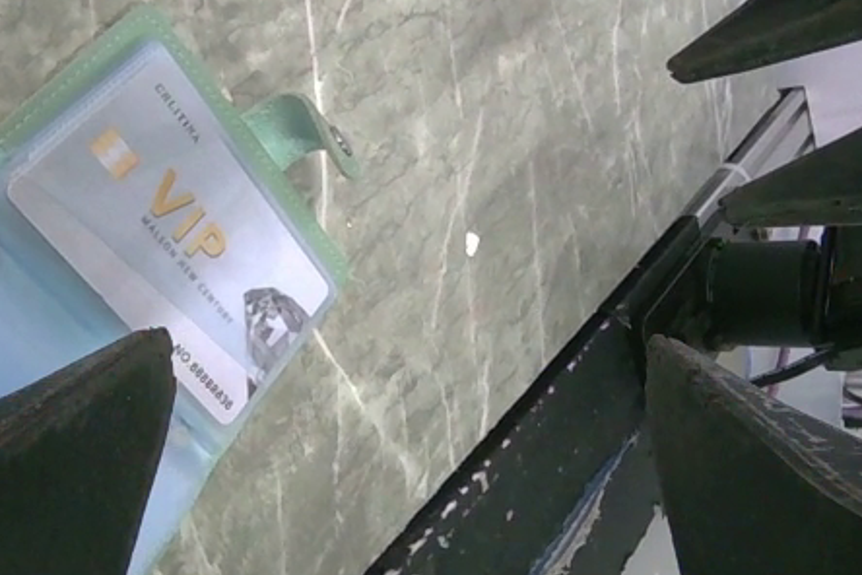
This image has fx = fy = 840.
camera to the pale VIP credit card at [136, 193] distance pls
Answer in a sentence.
The estimated depth of the pale VIP credit card at [136, 193] from the camera is 8.3 in.
Tell me if the tool tip is pointed at the pale VIP credit card at [136, 193] with no more than 2 in of miss.
no
